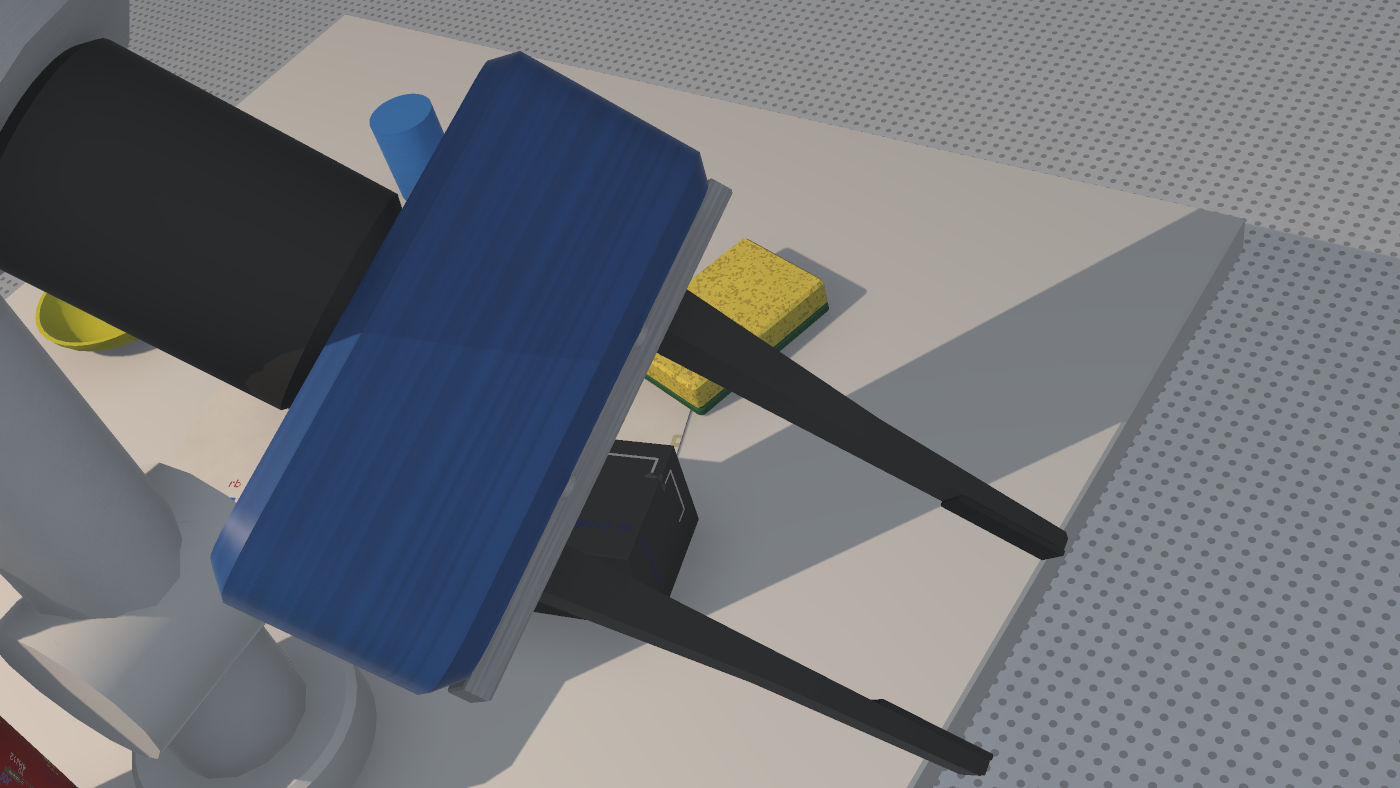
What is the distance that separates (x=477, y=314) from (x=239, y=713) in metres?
0.474

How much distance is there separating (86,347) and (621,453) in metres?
0.444

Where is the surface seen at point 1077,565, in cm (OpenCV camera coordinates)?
(43.0, 19.6, 164.9)

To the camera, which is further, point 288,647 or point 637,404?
point 637,404

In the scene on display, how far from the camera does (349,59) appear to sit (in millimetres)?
1215

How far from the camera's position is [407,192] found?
1.049m

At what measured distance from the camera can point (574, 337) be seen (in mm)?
278

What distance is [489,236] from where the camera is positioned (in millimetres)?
278

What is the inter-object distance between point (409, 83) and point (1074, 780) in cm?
94.4

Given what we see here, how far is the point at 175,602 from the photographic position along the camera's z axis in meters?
0.626

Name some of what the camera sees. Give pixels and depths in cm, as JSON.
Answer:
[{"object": "cylinder", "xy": [406, 137], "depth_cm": 101.0}]

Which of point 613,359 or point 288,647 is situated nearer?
point 613,359

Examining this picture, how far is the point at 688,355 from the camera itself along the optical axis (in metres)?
0.310

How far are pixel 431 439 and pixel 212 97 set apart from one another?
81mm

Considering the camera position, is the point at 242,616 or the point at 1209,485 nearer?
the point at 242,616

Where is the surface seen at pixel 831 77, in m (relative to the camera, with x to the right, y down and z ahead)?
(0.217, -0.522, 2.385)

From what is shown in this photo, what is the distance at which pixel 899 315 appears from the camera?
34.39 inches

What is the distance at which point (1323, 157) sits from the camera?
2013 mm
